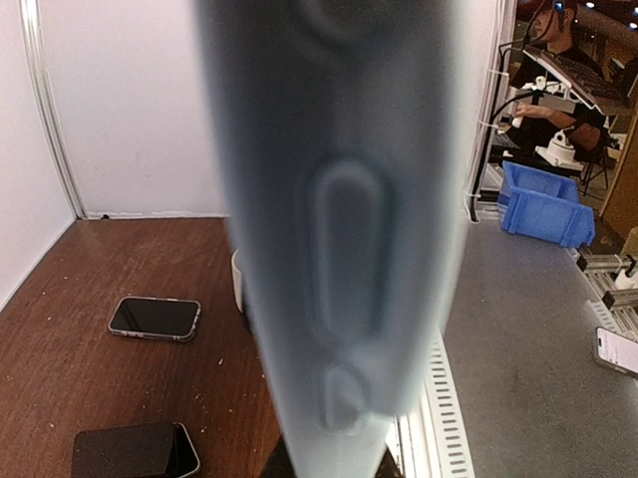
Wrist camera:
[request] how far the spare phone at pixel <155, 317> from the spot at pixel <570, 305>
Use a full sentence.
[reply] The direct distance between the spare phone at pixel <155, 317> and the spot at pixel <570, 305> works out to 28.2 in.
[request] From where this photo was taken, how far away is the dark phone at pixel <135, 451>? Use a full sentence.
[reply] The distance from the camera to the dark phone at pixel <135, 451> is 11.6 in.
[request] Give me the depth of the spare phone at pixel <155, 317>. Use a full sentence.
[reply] Relative to the camera, the spare phone at pixel <155, 317> sits at a depth of 18.5 in.
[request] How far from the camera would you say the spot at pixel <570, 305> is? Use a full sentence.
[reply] The spot at pixel <570, 305> has a depth from the camera of 19.7 in.
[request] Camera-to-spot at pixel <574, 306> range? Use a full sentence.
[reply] From the look of it, the spot at pixel <574, 306> is 19.6 in from the camera.
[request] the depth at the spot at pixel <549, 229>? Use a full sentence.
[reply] From where the picture was taken, the spot at pixel <549, 229> is about 25.0 in away.
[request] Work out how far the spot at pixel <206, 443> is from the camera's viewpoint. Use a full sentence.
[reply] The camera sees the spot at pixel <206, 443> at a depth of 13.0 in.
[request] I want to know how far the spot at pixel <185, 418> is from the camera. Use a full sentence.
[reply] The spot at pixel <185, 418> lies at roughly 13.9 in from the camera.
